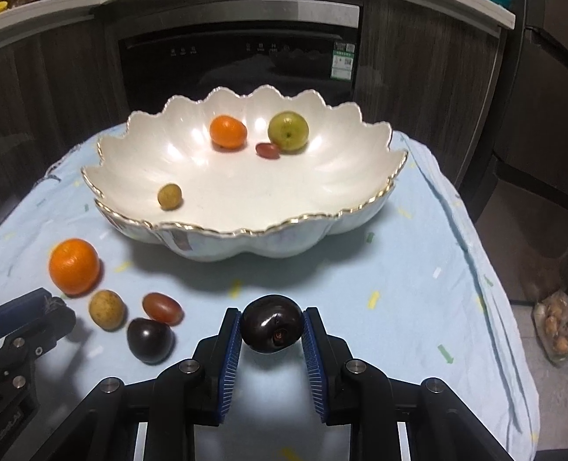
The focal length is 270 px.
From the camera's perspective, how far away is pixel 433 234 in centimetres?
22.7

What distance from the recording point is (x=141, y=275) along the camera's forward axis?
0.18 meters

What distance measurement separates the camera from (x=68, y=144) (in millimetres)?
472

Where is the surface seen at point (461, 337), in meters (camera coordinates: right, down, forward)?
(0.126, 0.073, 0.149)

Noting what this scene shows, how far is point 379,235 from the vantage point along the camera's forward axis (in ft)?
0.73

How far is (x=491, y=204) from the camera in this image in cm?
48.6

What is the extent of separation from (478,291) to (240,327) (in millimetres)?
192

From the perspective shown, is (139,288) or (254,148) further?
(254,148)

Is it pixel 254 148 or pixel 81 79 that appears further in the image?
pixel 81 79

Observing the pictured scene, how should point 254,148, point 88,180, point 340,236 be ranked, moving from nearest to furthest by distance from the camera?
point 88,180, point 340,236, point 254,148

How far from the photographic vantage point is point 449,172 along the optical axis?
59.1 centimetres

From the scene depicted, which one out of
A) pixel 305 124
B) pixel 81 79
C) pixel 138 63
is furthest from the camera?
pixel 138 63

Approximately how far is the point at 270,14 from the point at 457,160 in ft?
1.81

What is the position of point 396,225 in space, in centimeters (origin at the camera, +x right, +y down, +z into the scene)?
(10.4, -0.5, 23.4)

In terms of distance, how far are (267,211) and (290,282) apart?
0.235 ft

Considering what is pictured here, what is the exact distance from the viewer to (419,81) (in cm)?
46.5

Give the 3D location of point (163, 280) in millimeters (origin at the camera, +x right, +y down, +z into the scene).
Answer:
(-89, 36, 182)

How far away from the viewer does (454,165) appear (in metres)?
0.57

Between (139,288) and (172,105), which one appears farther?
(172,105)

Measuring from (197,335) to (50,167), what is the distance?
40.7 cm

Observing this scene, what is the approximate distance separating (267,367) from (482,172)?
0.65m

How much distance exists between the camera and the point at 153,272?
0.19 metres

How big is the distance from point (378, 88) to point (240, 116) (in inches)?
13.76
